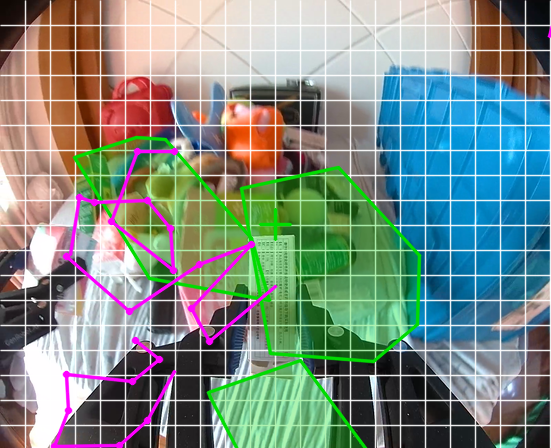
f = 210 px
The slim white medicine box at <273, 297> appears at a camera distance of 109 mm.
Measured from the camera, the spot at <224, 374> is 62 mm away.
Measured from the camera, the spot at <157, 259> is 242 mm away.
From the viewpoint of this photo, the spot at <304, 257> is 276 mm away.
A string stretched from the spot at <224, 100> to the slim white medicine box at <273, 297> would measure 383 mm.
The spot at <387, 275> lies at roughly 296 mm from the camera.
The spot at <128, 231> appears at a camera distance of 228 mm.
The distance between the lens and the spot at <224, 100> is 341 mm.
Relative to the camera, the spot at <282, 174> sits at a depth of 340 mm.
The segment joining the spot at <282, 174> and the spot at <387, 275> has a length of 235 mm.
